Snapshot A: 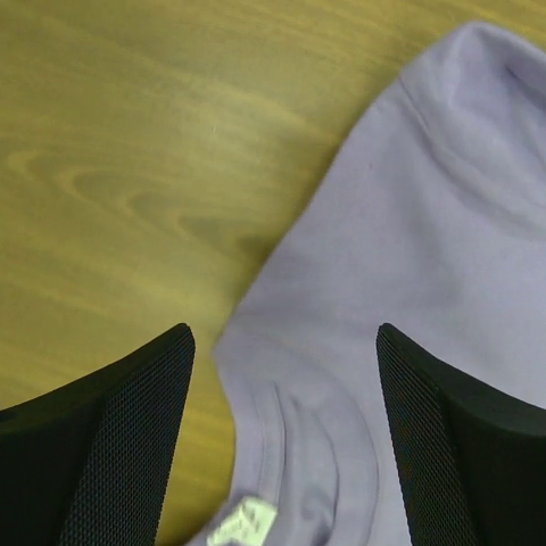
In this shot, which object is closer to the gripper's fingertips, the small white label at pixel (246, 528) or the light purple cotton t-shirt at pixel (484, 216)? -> The light purple cotton t-shirt.
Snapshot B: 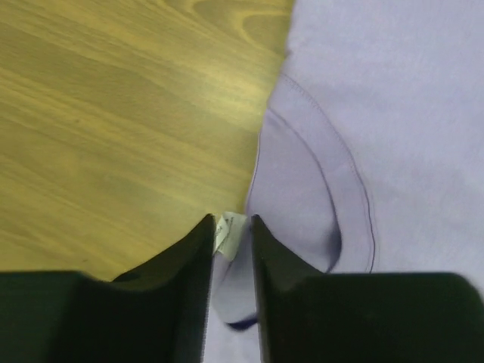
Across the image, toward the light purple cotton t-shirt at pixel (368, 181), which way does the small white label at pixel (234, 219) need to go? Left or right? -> Right.
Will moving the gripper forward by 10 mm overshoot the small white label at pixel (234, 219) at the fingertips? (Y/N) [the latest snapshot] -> N.
